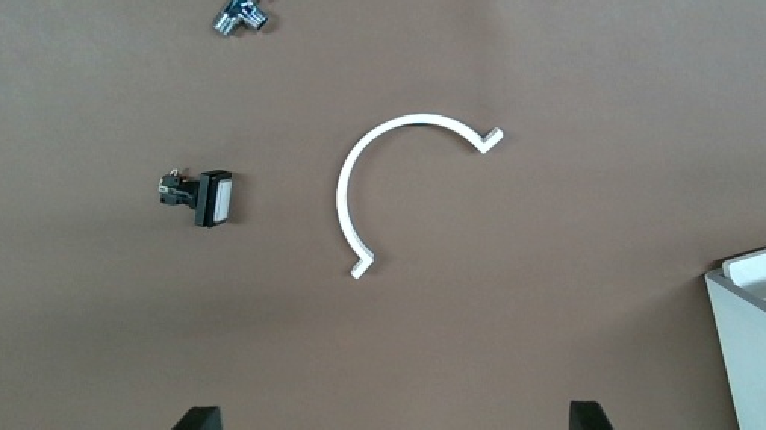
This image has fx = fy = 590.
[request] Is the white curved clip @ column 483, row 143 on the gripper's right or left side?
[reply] From what I can see, right.
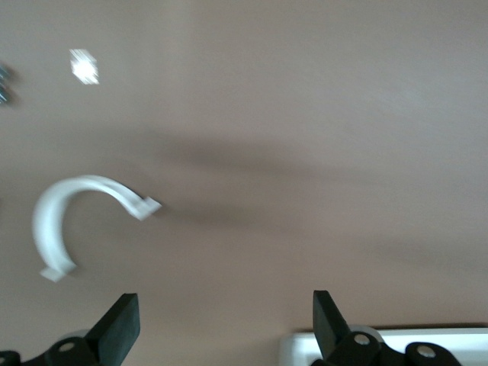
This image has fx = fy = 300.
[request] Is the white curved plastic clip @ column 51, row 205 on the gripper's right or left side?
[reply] From what I can see, left.
